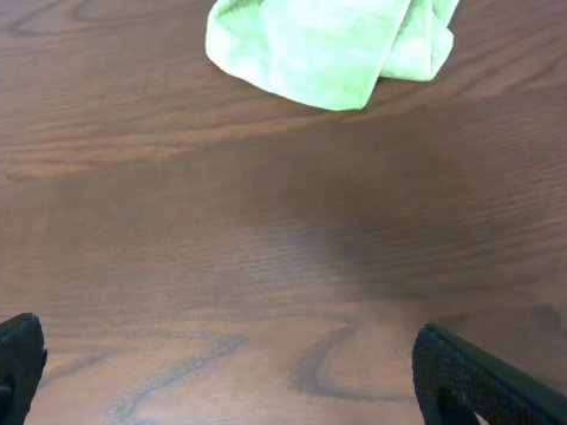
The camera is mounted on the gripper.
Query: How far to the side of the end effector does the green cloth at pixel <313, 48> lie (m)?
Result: Best guess: 0.080 meters to the right.
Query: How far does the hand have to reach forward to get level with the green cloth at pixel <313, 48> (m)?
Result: 0.320 meters more.
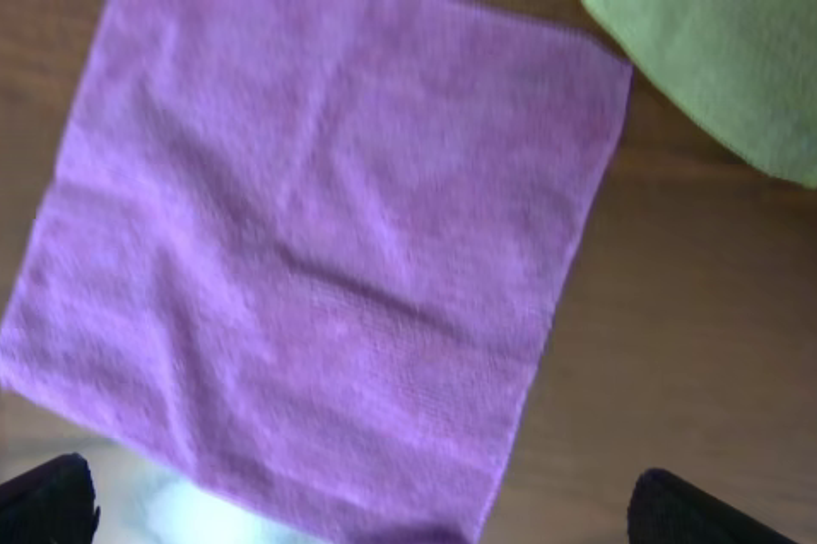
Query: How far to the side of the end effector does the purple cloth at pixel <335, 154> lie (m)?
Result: Best guess: 0.014 meters to the left.
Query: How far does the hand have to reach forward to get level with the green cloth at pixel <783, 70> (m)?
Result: 0.213 meters more.
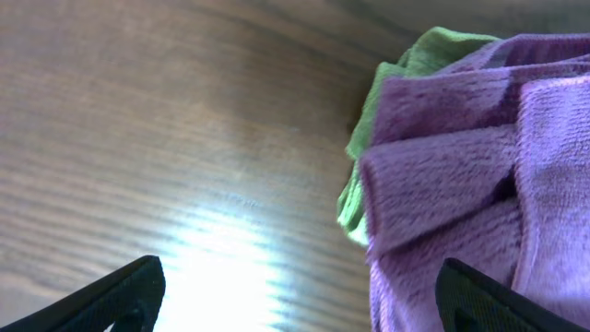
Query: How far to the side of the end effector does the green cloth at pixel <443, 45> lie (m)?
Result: Best guess: 0.080 meters to the right.
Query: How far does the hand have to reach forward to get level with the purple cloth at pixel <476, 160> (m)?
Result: 0.038 meters more.
